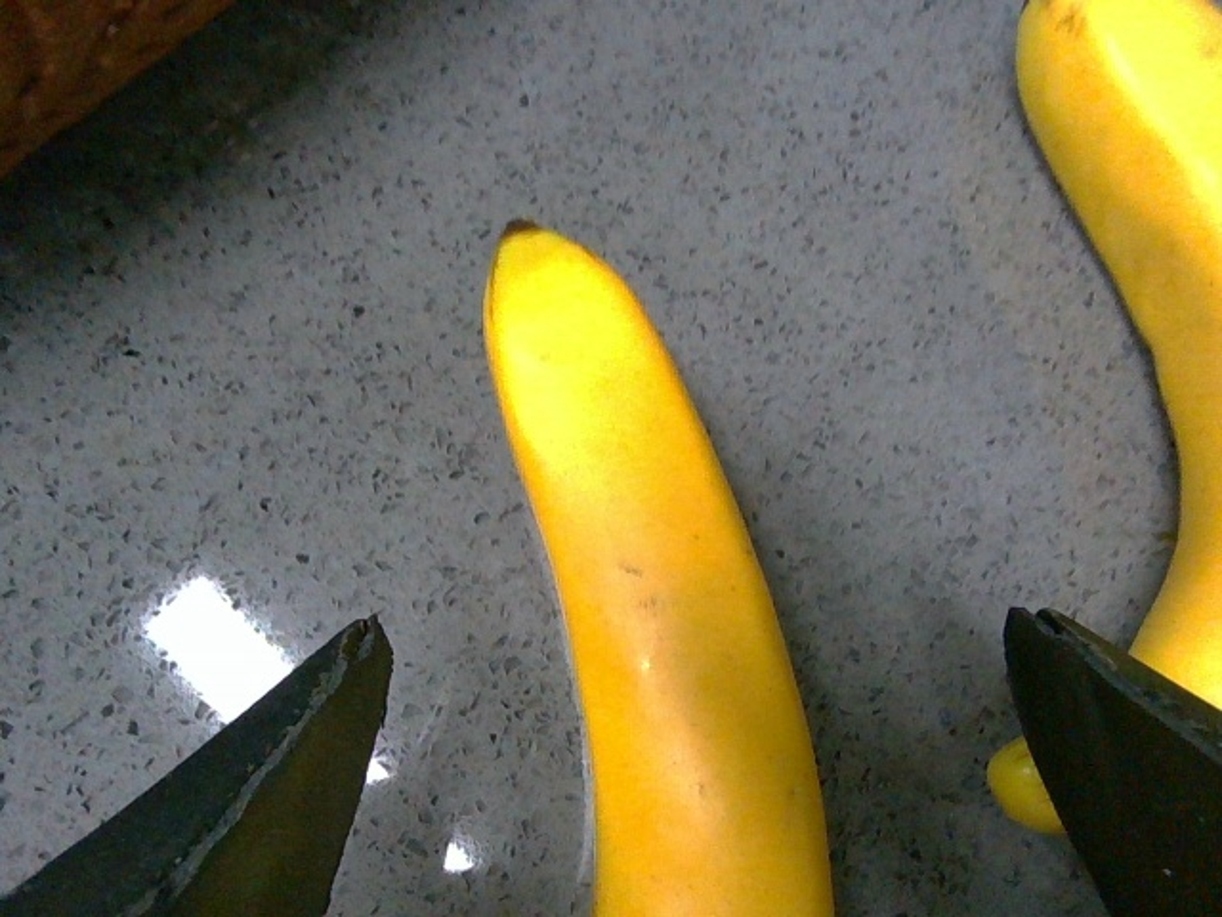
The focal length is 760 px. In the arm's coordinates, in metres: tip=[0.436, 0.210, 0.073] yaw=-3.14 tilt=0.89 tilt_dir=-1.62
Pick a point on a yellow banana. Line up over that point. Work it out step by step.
Yellow banana: at (701, 755)
Spot straight below the gripper: (657, 653)
Error right in the picture ≈ 0.006 m
Error up in the picture ≈ -0.015 m
Picture right, in the arm's axes = (cos(yaw), sin(yaw)) = (cos(-3.14), sin(-3.14)) = (-1.000, -0.002)
Picture up, in the arm's axes = (-sin(yaw), cos(yaw)) = (0.002, -1.000)
Move = error right × picture right + error up × picture up = 0.006 × (-1.000, -0.002) + (-0.015) × (0.002, -1.000) = (-0.006, 0.015) m
Target = tip + move = (0.436, 0.210) + (-0.006, 0.015) = (0.430, 0.225) m
Length of the move = √((-0.006)² + 0.015²) = 0.016 m
Lined up to begin with (within 0.02 m)? 0.016 < 0.02, so yes
